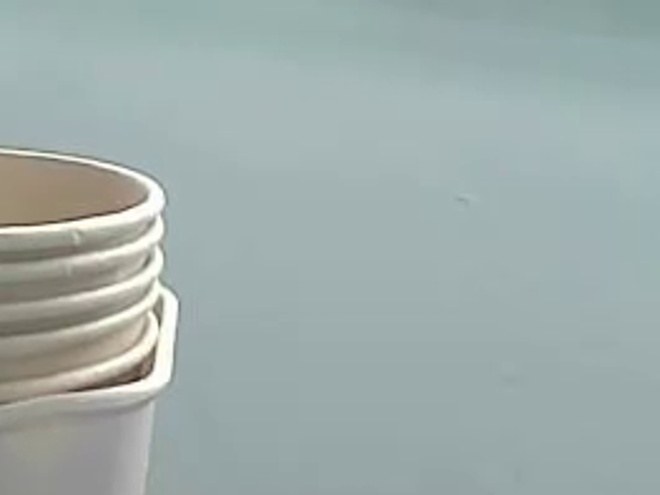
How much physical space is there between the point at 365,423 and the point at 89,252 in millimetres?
309

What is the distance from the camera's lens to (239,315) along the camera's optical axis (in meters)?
0.457

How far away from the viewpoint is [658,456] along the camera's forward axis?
47.8cm

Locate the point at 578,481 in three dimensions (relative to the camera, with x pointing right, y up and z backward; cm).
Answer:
(10.4, -9.8, -47.9)

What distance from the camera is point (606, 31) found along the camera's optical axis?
1.434ft

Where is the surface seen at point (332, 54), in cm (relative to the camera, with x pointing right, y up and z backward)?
(0.1, 7.2, -43.6)

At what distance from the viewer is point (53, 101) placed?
0.436 m

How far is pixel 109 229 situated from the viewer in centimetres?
17.7

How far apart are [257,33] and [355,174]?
0.214ft

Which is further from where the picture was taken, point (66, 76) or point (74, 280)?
point (66, 76)

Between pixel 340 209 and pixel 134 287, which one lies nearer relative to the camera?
pixel 134 287

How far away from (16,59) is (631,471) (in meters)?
0.300

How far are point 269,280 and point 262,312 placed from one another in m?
0.014

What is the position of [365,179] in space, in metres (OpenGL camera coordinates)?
(0.014, 0.026, -0.447)

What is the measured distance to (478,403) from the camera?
470mm

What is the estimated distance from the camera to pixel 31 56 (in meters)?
0.432

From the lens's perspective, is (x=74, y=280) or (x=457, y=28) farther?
(x=457, y=28)

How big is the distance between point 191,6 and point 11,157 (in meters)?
0.213

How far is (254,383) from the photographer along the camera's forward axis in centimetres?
46.4

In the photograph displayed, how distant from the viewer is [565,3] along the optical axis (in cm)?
43.3

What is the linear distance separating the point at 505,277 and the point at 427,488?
96 mm
